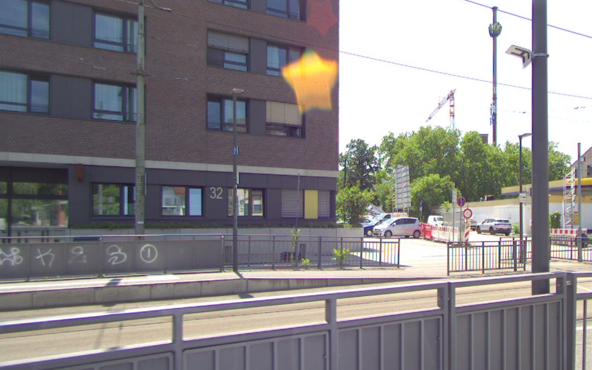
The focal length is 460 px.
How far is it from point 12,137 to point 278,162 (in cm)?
1082

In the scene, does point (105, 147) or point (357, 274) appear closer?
point (357, 274)

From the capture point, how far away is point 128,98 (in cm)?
2168

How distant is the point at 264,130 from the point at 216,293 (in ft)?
48.1

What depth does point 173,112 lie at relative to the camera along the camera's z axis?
21850mm

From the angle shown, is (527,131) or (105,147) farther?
(105,147)

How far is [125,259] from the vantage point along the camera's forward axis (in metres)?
11.8

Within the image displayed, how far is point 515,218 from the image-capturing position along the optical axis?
142ft

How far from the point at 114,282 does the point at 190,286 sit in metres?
1.47

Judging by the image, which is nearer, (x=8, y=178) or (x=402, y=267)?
(x=402, y=267)

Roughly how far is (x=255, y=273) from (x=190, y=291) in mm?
1455

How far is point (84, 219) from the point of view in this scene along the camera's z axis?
19.8 metres

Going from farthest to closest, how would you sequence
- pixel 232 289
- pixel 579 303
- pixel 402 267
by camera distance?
pixel 402 267 > pixel 232 289 > pixel 579 303

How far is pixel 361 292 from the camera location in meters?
9.69

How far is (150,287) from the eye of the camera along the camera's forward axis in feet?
32.1

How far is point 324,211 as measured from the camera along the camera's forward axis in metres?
24.5

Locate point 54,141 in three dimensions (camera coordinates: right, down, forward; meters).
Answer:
(-9.59, -1.64, 20.14)

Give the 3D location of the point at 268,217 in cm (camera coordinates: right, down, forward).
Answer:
(-132, 158, 2320)

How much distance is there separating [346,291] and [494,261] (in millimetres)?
8067

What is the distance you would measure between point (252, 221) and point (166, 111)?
237 inches

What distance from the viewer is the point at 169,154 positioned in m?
21.7

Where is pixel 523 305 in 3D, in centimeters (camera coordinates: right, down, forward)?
(412, 210, 790)

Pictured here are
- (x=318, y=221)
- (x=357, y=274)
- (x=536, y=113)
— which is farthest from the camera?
(x=318, y=221)
